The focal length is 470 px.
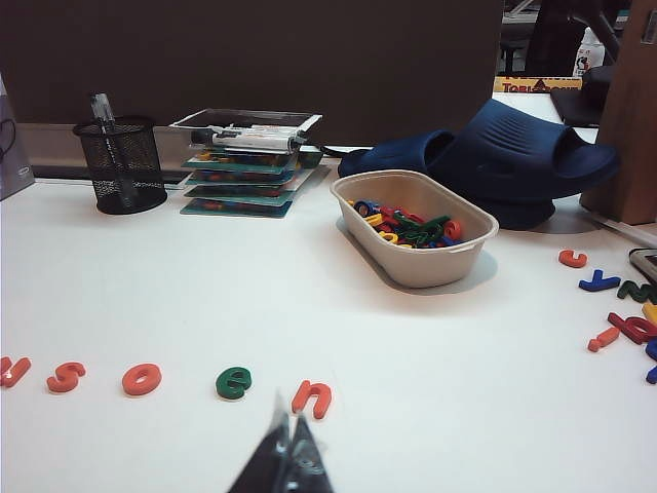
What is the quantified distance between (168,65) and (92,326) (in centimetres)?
45.7

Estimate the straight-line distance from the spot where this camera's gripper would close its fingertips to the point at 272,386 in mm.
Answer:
228

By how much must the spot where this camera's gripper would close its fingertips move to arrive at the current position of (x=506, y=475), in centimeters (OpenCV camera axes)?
(10.2, 8.7, 15.8)

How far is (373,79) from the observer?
661 mm

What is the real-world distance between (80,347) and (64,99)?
1.794ft

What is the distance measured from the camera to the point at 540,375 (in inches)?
12.49

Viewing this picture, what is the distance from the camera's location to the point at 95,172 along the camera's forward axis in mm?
551

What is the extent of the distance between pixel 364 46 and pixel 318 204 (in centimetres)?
23.7

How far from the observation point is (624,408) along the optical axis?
292mm

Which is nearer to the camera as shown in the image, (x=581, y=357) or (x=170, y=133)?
(x=581, y=357)

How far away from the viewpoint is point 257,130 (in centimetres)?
61.2

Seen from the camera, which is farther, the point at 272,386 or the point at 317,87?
the point at 317,87

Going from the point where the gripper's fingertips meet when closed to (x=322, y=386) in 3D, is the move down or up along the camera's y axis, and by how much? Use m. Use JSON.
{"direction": "down", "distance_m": 0.056}

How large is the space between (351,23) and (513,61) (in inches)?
114.54

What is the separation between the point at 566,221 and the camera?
1.710 feet

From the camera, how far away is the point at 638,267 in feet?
1.416

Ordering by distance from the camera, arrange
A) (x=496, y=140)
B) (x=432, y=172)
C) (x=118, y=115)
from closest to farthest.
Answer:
(x=496, y=140), (x=432, y=172), (x=118, y=115)

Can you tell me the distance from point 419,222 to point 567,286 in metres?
0.159

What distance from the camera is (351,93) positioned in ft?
2.214

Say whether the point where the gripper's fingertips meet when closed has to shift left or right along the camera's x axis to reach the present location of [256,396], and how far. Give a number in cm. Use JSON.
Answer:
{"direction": "left", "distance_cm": 4.2}

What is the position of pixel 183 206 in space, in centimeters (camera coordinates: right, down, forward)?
(-18.7, -4.7, 58.0)

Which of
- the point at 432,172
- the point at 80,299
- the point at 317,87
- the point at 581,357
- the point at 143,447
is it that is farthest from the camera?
the point at 317,87

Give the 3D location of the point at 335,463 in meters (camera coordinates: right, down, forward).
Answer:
(0.000, 0.122, 0.262)

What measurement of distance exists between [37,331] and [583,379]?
0.406 m

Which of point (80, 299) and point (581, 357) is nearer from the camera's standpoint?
point (581, 357)

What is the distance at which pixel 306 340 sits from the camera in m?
0.354

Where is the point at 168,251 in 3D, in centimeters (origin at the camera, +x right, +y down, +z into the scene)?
(-17.0, 0.6, 48.2)
